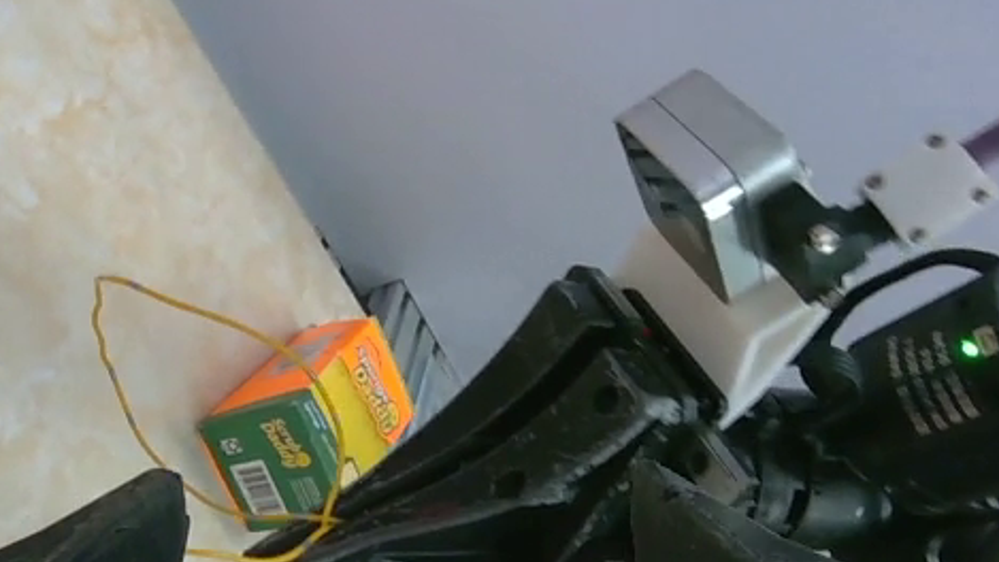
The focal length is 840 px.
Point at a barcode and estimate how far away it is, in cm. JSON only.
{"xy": [256, 486], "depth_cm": 45.4}
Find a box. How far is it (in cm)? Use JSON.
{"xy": [267, 437], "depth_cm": 43.7}
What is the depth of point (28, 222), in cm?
38.3
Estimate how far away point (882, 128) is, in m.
0.56
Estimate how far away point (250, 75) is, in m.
0.61
